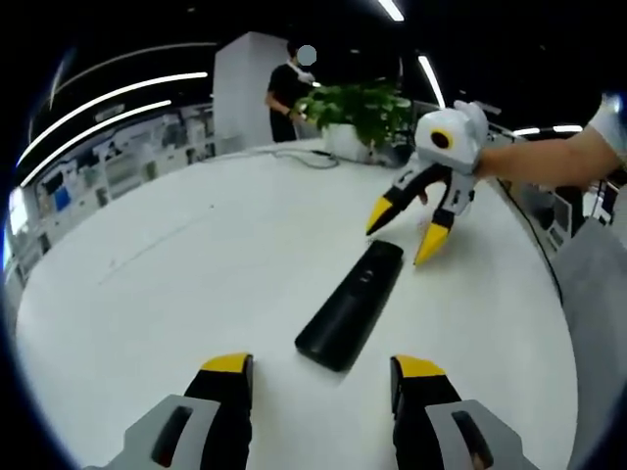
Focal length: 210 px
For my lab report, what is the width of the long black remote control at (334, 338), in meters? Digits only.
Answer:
0.041
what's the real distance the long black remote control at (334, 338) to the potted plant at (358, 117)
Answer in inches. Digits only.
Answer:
23.8
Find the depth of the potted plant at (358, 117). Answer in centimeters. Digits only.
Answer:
51.6
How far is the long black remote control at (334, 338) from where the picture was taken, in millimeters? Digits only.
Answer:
133
